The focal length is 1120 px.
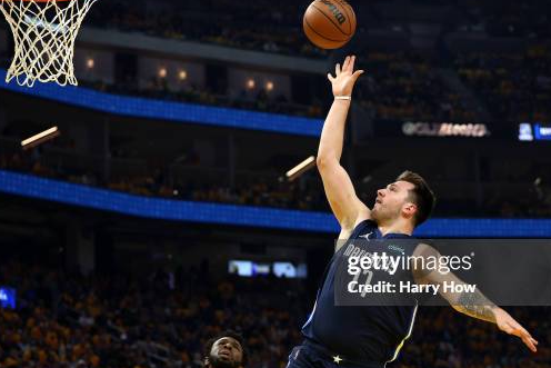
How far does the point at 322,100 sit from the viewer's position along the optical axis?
1538 inches

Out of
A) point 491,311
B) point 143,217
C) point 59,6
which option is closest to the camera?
point 491,311

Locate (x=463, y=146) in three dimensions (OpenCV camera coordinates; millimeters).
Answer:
(6307, -1265, 37405)

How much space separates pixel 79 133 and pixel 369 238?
29.9 metres

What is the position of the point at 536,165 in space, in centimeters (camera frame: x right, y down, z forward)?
(941, -68, 4034)

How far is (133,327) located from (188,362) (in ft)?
6.65

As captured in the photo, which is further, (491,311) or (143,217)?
(143,217)

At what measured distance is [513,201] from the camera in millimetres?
36949

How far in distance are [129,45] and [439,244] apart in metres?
11.9

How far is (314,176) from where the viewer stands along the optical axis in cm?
3807

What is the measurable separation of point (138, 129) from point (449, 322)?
1170 cm

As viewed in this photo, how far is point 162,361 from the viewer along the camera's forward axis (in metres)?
25.9

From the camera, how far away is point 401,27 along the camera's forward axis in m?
45.6

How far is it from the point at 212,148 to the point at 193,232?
9.98 ft

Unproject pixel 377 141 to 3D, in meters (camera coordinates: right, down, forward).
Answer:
(3.29, -1.37, 36.15)

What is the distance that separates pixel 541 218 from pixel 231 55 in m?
11.7

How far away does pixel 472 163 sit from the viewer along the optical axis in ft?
129

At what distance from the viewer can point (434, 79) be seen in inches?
1549

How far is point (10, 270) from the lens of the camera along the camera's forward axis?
27.7 m

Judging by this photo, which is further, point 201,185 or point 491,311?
point 201,185

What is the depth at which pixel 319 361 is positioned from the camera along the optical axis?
5.54m

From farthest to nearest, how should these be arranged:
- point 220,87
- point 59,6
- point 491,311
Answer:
point 220,87, point 59,6, point 491,311
